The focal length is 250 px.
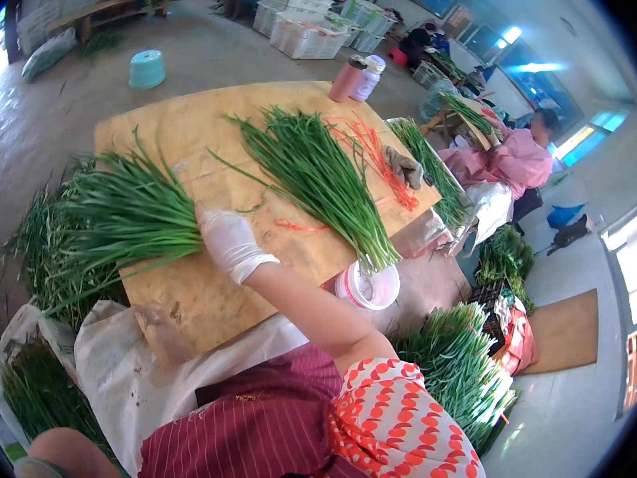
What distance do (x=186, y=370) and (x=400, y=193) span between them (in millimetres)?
653

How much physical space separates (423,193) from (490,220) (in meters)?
0.742

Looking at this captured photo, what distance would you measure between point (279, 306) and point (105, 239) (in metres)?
0.318

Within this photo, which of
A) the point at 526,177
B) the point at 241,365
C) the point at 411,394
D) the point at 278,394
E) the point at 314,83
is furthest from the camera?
the point at 526,177

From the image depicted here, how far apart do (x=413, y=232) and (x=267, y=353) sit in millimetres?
824

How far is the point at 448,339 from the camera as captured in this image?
2.771 ft

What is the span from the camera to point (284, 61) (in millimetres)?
1664

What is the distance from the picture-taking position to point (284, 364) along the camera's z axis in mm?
397

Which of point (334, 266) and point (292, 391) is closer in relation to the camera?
point (292, 391)

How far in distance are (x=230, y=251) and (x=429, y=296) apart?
117.6cm

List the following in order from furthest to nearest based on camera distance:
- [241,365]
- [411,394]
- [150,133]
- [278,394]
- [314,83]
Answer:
[314,83] > [150,133] > [241,365] > [278,394] > [411,394]

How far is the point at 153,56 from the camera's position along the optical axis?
36.59 inches

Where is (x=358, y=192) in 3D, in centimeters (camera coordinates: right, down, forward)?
(8.8, -10.1, 52.9)

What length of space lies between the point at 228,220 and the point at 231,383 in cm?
25.5

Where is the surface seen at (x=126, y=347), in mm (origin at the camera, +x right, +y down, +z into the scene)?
(-354, 205, 317)

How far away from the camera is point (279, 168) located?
516 mm

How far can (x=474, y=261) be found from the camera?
154.3cm

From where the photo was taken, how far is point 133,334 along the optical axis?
340mm

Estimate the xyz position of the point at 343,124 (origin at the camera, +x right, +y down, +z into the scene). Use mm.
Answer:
(84, -358, 707)

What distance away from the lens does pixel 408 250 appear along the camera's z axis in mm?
1044

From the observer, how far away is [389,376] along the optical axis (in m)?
0.220

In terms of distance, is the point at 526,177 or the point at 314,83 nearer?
the point at 314,83

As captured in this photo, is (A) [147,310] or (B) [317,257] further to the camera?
(B) [317,257]
